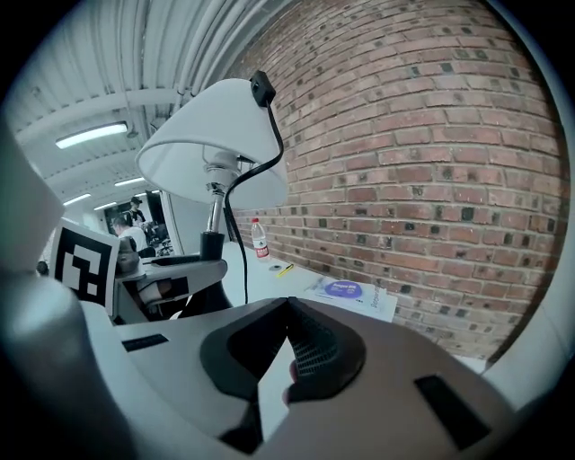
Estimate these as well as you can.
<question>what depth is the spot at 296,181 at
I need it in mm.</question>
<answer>642 millimeters</answer>
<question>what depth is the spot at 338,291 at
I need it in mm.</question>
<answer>352 millimeters</answer>
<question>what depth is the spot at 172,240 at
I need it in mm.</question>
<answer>1041 millimeters</answer>
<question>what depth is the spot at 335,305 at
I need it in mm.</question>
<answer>326 millimeters</answer>
